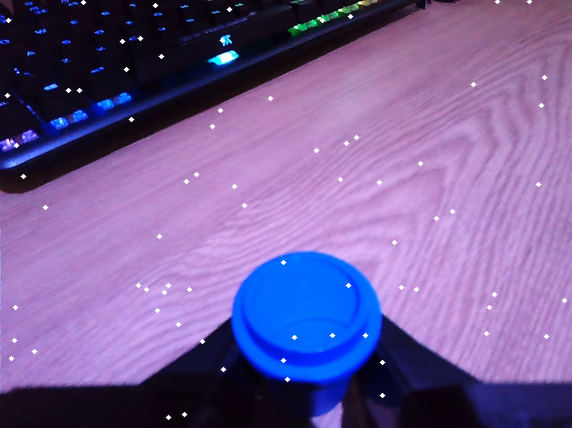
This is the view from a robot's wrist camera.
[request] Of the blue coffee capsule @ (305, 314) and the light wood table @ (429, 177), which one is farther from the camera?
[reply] light wood table
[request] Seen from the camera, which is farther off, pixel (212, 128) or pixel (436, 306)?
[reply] pixel (212, 128)
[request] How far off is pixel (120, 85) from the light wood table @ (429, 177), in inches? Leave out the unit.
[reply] 6.3
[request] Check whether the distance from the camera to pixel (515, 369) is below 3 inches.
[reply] Nope
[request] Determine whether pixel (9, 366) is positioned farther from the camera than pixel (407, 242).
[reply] Nope
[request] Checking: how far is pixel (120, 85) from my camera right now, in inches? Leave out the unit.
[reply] 8.0
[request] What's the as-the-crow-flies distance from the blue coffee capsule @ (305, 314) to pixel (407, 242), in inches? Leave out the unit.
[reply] 3.8
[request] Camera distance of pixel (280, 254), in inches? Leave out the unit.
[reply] 6.4
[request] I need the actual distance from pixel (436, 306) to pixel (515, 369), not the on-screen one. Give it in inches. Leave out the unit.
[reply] 1.2
